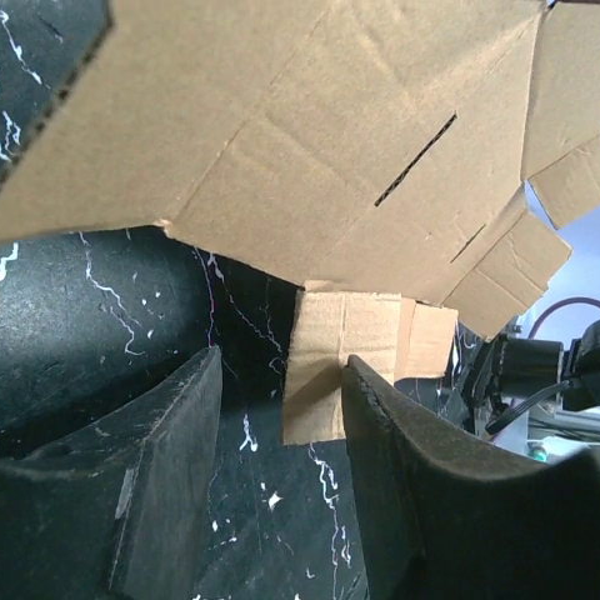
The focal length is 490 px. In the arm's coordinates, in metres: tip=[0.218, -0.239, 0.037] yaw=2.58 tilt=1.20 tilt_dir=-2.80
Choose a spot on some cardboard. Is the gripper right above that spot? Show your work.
Cardboard: at (348, 144)
Spot straight below the gripper: (278, 365)
Offset right in the image ≈ -0.019 m (measured in the arm's xy plane; from this camera angle, the point appears right of the landing spot)
Offset up in the image ≈ 0.058 m
Image right, in the arm's axes = (cos(yaw), sin(yaw)) = (cos(2.58), sin(2.58)) = (-0.846, 0.533)
Image up, in the arm's axes = (-sin(yaw), cos(yaw)) = (-0.533, -0.846)
Move = offset right × image right + offset up × image up = -0.019 × (-0.846, 0.533) + 0.058 × (-0.533, -0.846) = (-0.015, -0.059) m
Target = tip + move = (0.218, -0.239) + (-0.015, -0.059) = (0.203, -0.298) m
Distance to move = √((-0.015)² + (-0.059)²) = 0.061 m
Lined up (within 0.02 m)? 0.061 ≥ 0.02, so no
